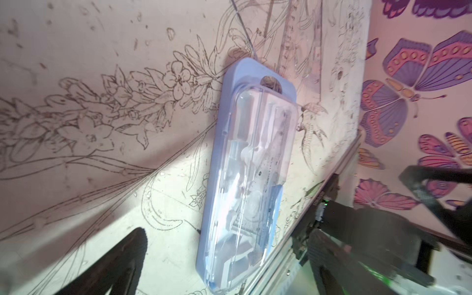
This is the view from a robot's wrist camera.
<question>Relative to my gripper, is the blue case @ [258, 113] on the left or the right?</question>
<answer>right</answer>
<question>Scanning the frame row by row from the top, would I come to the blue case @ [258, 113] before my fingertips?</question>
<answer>yes</answer>
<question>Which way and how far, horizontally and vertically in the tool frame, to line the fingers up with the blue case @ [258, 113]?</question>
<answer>right 2.7 centimeters, up 4.4 centimeters</answer>
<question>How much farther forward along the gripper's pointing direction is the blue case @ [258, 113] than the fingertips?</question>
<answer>about 8.3 centimeters</answer>
